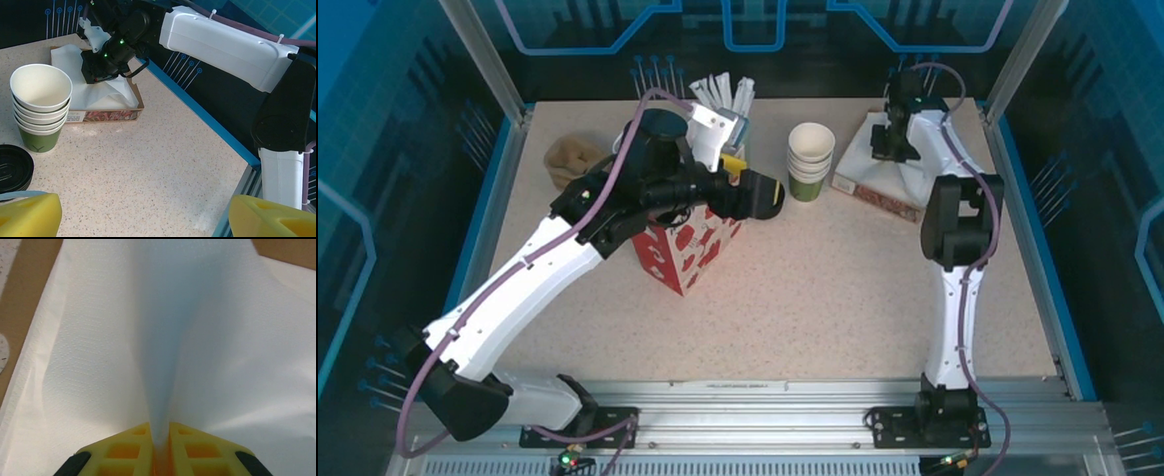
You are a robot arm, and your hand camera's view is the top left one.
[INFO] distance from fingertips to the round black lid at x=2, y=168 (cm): 36.1
